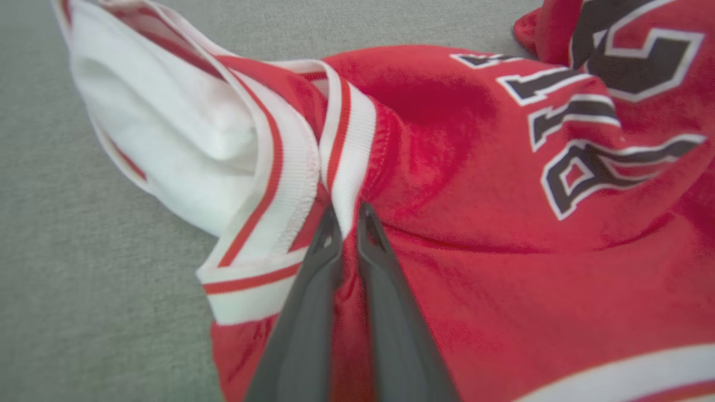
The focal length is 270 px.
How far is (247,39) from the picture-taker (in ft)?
0.542

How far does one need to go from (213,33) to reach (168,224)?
12.9 cm

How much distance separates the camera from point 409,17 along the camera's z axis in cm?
18.0

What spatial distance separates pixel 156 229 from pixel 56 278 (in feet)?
0.125

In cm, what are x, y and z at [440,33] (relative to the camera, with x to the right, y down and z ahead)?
(5.2, -9.9, 17.1)

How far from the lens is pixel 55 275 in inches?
3.69

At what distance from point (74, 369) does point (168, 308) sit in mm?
33

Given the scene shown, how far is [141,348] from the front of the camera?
84mm

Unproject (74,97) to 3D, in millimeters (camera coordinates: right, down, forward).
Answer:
(-151, -49, 138)

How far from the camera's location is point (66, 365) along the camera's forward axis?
8.1 centimetres

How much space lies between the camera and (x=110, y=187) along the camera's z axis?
11.1cm

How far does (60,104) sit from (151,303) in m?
0.129

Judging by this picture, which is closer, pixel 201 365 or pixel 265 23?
pixel 201 365

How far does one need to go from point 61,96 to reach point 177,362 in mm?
158

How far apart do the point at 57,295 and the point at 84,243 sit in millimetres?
20

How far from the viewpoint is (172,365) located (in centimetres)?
8.3

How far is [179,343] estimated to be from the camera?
8.6 centimetres

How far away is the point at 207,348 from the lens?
0.281ft

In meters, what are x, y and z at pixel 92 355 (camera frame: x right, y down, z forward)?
(-0.086, 0.054, 0.083)

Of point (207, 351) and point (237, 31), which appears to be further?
point (237, 31)
